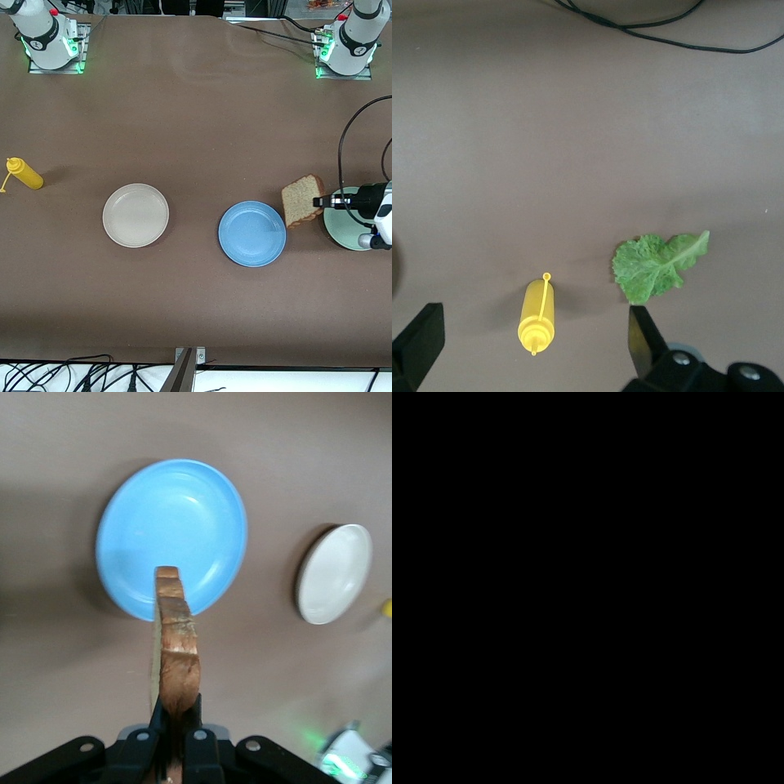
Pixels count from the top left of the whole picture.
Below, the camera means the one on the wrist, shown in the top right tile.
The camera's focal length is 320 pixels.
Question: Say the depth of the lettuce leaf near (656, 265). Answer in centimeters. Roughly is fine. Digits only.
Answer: 53

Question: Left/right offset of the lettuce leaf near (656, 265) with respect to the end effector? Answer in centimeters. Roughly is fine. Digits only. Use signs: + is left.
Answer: -18

